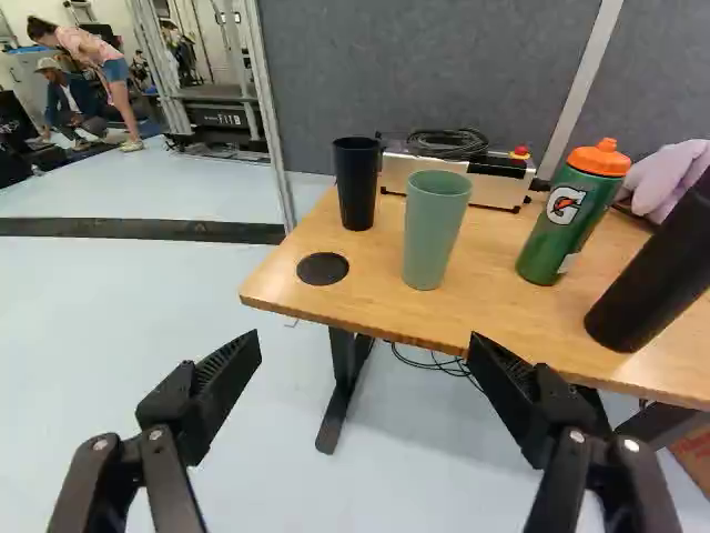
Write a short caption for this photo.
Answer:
Cups and bottles before a robot gripper
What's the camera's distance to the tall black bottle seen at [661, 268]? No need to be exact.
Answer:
About 274 millimeters
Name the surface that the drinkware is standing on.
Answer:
A wooden-topped table
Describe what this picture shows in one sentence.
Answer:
Two black gripper fingers reach toward a table holding a black cup, a green cup, a green bottle with an orange cap and a black cylindrical object, with two people and equipment in the background.
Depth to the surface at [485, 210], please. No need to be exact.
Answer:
About 646 millimeters
